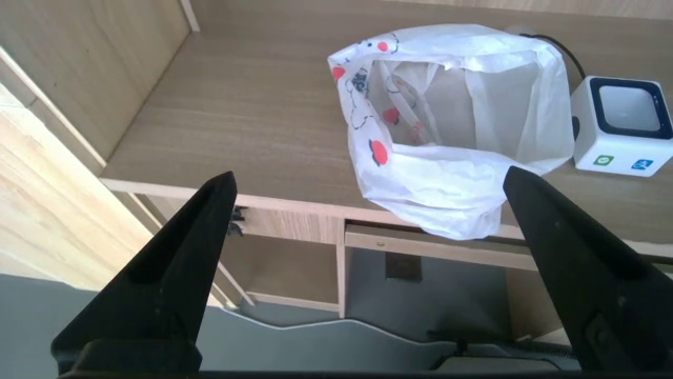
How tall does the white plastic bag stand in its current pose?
10.0 centimeters
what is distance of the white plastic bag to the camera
49.4 centimeters
